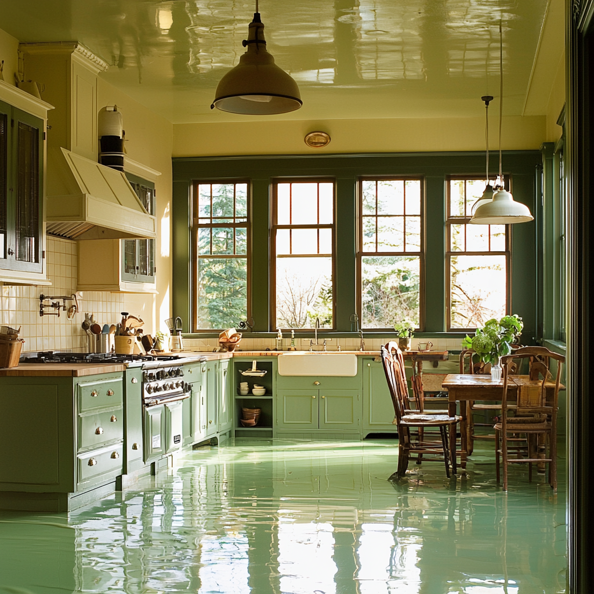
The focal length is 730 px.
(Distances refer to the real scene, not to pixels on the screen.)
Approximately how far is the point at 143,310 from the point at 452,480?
12.4ft

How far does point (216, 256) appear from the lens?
341 inches

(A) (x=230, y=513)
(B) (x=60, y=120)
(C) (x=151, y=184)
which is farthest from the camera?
(C) (x=151, y=184)

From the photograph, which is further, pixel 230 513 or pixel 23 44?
pixel 23 44

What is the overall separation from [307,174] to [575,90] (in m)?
6.40

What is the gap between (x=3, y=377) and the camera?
4812mm

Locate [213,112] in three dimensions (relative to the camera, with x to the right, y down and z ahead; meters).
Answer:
(-0.93, -2.05, 8.12)

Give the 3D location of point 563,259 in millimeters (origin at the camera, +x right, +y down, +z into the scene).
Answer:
(2641, -371, 7238)

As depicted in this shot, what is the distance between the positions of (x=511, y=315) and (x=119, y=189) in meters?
4.58

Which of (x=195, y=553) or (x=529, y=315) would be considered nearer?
(x=195, y=553)

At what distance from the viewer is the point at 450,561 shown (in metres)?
3.75

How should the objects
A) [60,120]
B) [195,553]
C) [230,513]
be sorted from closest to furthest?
[195,553] < [230,513] < [60,120]

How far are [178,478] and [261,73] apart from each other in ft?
11.8

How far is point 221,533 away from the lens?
4273mm

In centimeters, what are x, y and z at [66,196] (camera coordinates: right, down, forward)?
(-169, -73, 536)

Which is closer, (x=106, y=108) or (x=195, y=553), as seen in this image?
(x=195, y=553)

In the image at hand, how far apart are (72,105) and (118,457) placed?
2.81m

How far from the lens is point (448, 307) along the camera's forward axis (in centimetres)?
834

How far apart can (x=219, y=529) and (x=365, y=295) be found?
14.8 feet

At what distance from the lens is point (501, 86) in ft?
21.5

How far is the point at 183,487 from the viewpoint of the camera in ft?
18.1

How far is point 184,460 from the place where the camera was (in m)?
6.65

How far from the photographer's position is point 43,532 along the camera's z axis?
4.34 m
